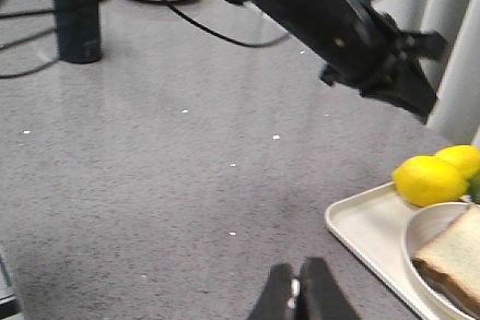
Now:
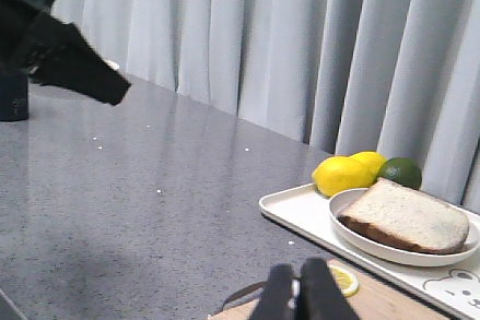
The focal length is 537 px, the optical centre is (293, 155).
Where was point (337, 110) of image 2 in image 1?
[438, 71]
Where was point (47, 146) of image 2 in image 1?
[114, 106]
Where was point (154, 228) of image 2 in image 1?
[206, 244]
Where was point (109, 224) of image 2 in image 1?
[160, 234]
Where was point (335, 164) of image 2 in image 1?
[420, 166]
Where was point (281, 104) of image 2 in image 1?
hidden
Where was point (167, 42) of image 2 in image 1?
out of view
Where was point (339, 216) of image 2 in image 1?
[413, 259]
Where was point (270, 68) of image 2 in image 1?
hidden
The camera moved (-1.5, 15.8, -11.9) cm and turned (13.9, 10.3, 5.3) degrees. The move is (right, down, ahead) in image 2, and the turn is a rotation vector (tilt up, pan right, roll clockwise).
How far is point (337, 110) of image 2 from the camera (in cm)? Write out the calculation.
Same point in image 1: (438, 71)
Lens distortion: small
Corrected for the turn = (438, 71) rotated by (-13.9, -10.3, -5.3) degrees = (335, 195)
Parallax in y = 195 - 110 = 85 px
Pixels from centre = 195 - 155 = 40 px
Depth = (focal length · move down - pixels from centre · move ahead) / parallax = (537 · 15.8 - 40 · (-11.9)) / 85 = (8484.6 - (-476)) / 85 = 8960.6 / 85 = 105.4 cm
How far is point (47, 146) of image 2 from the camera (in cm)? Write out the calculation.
Same point in image 1: (114, 106)
Lens distortion: small
Corrected for the turn = (114, 106) rotated by (-13.9, -10.3, -5.3) degrees = (-3, 262)
Parallax in y = 262 - 146 = 116 px
Pixels from centre = 262 - 155 = 107 px
Depth = (focal length · move down - pixels from centre · move ahead) / parallax = (537 · 15.8 - 107 · (-11.9)) / 116 = (8484.6 - (-1273.3)) / 116 = 9757.9 / 116 = 84.1 cm
